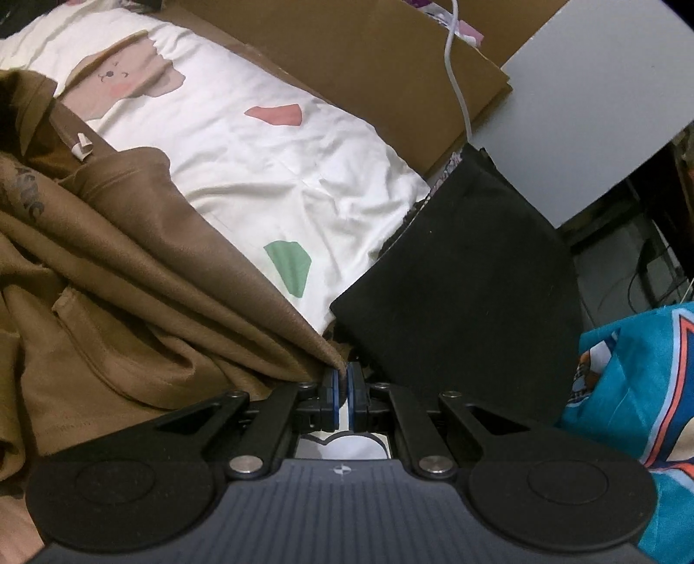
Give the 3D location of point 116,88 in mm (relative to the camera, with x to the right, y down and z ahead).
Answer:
(-272, -246, 250)

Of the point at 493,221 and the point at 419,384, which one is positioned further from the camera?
the point at 493,221

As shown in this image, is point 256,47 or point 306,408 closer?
point 306,408

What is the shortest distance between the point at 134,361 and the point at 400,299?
0.574 ft

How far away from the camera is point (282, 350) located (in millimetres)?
145

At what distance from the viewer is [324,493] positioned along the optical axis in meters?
0.049

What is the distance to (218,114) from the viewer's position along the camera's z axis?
0.311 metres

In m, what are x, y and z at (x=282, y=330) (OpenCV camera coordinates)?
(-0.028, 0.016, 0.144)

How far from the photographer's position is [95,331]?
0.431 feet

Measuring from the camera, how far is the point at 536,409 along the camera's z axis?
9.88 inches

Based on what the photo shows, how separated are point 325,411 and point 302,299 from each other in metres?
0.169

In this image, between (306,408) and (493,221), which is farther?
(493,221)

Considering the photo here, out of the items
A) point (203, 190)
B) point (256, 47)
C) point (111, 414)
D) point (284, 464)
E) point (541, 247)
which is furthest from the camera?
point (256, 47)

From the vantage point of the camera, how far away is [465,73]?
0.328 m

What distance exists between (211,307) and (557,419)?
0.333m

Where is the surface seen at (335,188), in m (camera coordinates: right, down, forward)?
(-0.009, -0.114, 0.333)

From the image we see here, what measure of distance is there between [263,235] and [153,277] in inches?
5.54

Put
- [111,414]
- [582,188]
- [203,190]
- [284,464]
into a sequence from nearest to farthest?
[284,464] < [111,414] < [203,190] < [582,188]

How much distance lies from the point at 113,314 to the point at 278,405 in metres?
0.126

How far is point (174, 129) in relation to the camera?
272 mm

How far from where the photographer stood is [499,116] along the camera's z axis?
0.357 metres

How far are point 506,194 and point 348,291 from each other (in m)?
0.210

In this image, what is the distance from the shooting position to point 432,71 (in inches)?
13.90
